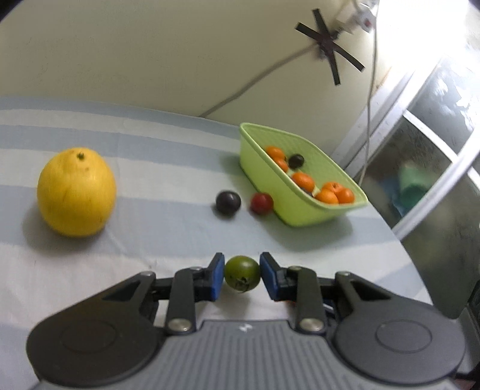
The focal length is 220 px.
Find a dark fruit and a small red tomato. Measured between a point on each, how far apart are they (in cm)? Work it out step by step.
Dark fruit: pixel (227, 202), depth ≈ 22.4 cm
Small red tomato: pixel (262, 202), depth ≈ 24.6 cm
Offset in the image plane ≈ 3.7 cm
Depth offset = 24.6 - 22.4 = 2.2 cm
Distance = √(offset in the image plane² + depth offset²) = √(3.7² + 2.2²) = 4.3 cm
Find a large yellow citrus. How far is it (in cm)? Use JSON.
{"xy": [77, 188], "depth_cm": 11.2}
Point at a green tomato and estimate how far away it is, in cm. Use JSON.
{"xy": [242, 270], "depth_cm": 13.9}
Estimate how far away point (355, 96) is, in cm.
51.9
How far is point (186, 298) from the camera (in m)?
0.079
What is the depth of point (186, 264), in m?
0.170
